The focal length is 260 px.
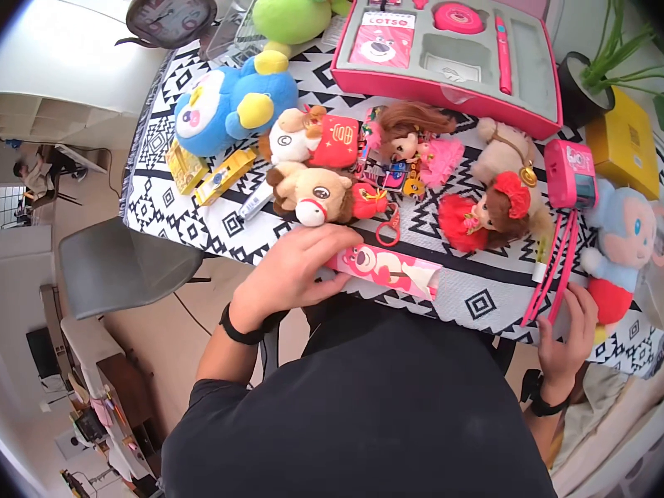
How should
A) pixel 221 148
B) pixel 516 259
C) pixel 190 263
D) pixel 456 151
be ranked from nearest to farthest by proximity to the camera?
1. pixel 456 151
2. pixel 516 259
3. pixel 221 148
4. pixel 190 263

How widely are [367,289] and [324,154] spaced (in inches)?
7.60

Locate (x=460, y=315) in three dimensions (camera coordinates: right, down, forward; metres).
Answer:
(0.180, 0.094, 0.319)

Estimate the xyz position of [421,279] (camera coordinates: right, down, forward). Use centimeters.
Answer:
(10.0, 3.4, 27.2)

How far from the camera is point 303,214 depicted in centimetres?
30.2

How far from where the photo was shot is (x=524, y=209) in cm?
21.1

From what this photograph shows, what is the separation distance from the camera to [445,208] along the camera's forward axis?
0.308m

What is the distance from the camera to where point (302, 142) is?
1.005 feet

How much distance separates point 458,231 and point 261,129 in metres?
0.299

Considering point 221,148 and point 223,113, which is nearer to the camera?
point 223,113

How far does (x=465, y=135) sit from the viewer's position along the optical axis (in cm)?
29.8

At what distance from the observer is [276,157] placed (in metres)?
0.319

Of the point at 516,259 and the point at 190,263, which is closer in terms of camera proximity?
the point at 516,259

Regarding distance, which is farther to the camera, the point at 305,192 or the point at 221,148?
the point at 221,148

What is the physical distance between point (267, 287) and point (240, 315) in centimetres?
6.8

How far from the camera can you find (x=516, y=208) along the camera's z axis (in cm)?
21.3

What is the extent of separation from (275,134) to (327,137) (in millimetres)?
70

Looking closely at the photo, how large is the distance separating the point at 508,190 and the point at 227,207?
1.364ft

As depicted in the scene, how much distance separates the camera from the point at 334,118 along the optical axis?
31.3 centimetres

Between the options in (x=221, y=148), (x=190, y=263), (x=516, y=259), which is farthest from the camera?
(x=190, y=263)

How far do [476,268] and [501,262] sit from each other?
0.040 meters

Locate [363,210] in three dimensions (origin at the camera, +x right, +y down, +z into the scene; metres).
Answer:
(0.038, -0.047, 0.309)

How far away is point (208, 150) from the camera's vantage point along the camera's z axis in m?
0.351
